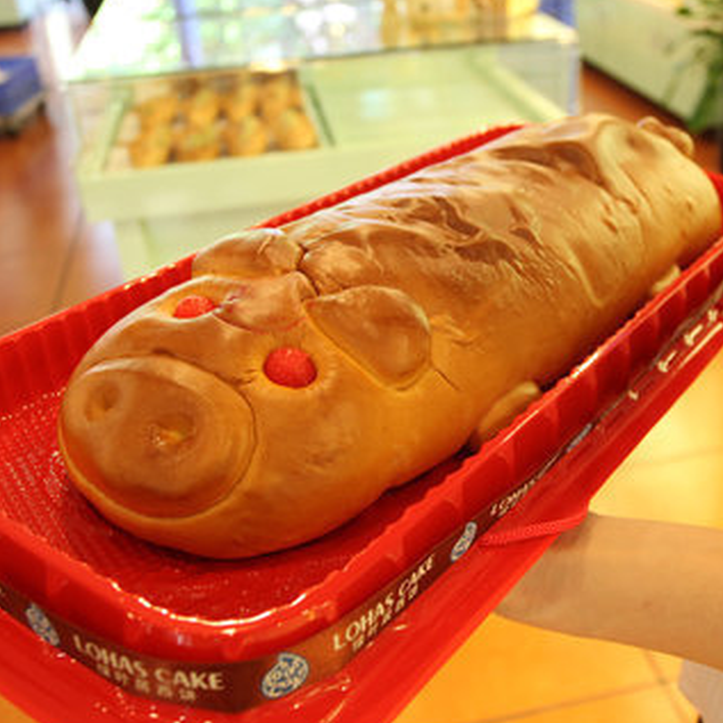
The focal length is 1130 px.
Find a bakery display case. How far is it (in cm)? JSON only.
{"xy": [277, 83], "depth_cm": 256.6}
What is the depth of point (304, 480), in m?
0.841
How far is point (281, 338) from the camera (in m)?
0.890
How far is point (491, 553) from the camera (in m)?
0.832
